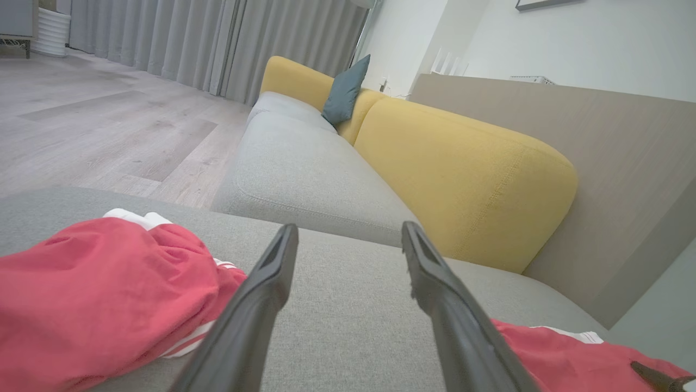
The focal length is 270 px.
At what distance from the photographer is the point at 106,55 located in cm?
272.6

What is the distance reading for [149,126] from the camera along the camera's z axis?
154.2 cm

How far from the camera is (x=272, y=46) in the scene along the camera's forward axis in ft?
10.152

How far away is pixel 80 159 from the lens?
1002 mm

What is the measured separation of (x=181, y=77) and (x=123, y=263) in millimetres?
3645

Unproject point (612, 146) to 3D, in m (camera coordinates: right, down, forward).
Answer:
(0.731, -0.169, 0.699)

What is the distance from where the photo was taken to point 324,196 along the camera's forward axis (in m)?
0.655

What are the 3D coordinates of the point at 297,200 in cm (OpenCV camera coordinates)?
(-11.4, -1.7, 60.8)

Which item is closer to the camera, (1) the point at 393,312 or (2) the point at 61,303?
(2) the point at 61,303

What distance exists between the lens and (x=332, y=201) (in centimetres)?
65.5

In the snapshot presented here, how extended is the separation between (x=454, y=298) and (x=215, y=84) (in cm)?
368.3

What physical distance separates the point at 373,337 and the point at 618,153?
0.856 meters

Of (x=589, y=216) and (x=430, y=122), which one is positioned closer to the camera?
(x=589, y=216)

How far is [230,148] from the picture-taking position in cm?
171.2

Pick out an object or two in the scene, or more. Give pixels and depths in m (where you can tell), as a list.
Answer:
- garment (570, 360)
- blue-grey pillow (345, 90): 1.796 m
- brown panel (625, 164): 0.662 m

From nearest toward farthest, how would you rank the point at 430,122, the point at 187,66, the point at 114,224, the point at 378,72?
the point at 114,224 < the point at 430,122 < the point at 378,72 < the point at 187,66

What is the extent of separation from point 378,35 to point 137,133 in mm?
2359

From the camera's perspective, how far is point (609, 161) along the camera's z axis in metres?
0.697
